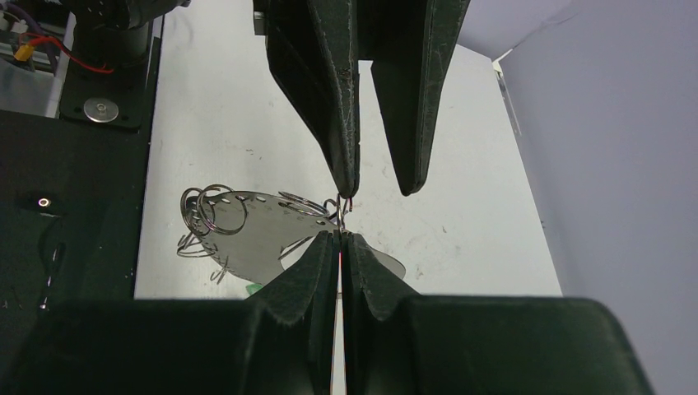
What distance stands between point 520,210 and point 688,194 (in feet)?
0.80

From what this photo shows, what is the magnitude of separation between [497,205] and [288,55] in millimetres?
603

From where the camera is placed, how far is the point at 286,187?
17.66 inches

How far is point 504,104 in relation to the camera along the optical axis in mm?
818

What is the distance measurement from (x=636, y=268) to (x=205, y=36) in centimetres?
77.7

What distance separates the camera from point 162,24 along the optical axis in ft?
1.46

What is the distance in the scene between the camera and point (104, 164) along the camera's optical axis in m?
0.35

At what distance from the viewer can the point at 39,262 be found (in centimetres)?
29.6

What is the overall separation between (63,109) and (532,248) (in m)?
0.73

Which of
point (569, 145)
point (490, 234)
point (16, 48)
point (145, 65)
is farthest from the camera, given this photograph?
point (569, 145)

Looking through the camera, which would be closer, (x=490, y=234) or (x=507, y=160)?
(x=490, y=234)

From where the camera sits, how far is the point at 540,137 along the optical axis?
0.79 m

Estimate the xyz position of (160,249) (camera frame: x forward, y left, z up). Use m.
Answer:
(0.349, 0.182, -0.052)

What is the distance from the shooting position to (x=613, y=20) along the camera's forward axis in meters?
0.67

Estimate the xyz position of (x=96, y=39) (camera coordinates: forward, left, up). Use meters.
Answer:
(0.351, 0.248, 0.156)

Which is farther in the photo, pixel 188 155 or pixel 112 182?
pixel 188 155

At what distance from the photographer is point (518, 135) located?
815 millimetres

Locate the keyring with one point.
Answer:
(272,222)
